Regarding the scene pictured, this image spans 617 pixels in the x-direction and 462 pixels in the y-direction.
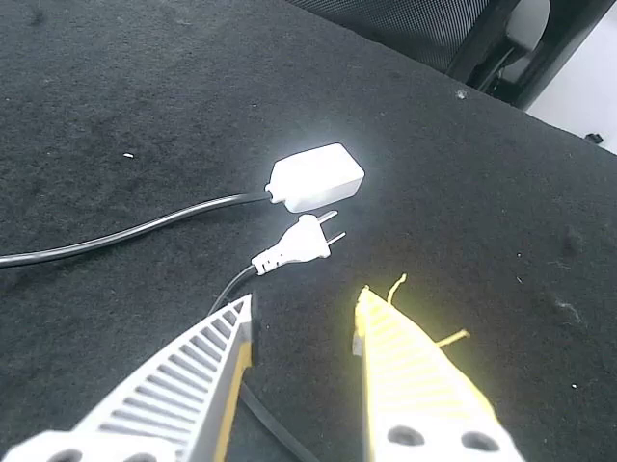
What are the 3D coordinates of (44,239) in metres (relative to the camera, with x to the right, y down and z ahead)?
(-0.111, 0.006, 0.194)

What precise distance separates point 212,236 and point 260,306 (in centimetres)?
4.3

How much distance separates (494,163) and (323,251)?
174mm

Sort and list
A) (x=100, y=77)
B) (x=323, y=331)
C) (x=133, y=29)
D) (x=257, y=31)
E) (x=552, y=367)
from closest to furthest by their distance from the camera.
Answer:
(x=323, y=331)
(x=552, y=367)
(x=100, y=77)
(x=133, y=29)
(x=257, y=31)

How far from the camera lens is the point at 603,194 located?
33.3 cm

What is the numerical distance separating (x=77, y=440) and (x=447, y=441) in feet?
0.20

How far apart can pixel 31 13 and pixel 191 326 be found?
23.7 cm

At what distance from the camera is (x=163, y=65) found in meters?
0.28

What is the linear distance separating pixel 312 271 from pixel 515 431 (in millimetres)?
119

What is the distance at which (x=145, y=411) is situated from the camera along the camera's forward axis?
80mm

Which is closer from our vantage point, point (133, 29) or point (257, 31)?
point (133, 29)

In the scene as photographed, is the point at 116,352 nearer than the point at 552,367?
Yes

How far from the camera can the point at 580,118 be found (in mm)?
990

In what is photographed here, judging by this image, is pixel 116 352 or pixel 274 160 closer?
pixel 116 352

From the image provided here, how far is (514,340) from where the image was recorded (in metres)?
0.23

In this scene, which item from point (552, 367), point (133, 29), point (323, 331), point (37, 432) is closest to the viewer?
point (37, 432)

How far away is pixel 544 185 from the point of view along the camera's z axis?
32.1 cm

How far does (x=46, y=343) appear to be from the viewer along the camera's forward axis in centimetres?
17.1

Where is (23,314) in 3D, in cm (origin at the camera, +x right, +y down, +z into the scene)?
(-10.8, 3.5, 17.4)

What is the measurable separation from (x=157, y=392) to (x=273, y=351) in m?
0.11

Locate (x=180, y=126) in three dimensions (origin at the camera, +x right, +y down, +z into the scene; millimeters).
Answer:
(-68, -58, 257)

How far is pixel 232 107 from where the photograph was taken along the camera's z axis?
0.918ft

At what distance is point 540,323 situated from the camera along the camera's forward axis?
0.804 ft
